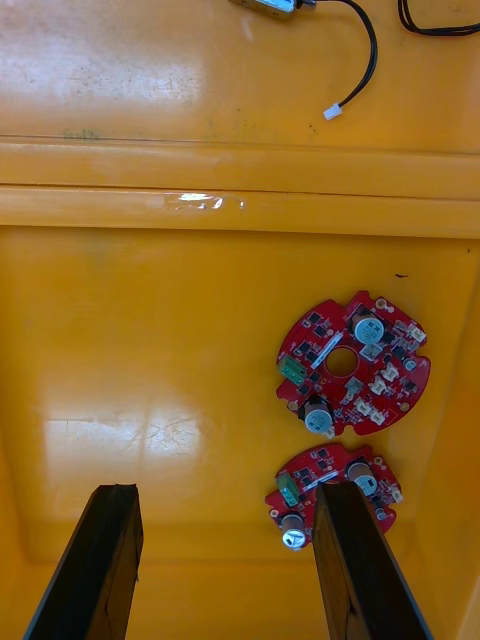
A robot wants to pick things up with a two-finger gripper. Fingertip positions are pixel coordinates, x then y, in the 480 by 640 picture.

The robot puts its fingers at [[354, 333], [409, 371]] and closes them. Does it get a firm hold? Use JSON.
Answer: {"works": false, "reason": "too_narrow"}

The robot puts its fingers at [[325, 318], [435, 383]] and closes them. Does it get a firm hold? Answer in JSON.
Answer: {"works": true}

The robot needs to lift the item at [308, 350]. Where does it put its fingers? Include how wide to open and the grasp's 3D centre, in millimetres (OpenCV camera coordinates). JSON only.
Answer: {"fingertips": [[317, 309], [452, 321]], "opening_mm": 83, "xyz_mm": [93, 4, 233]}

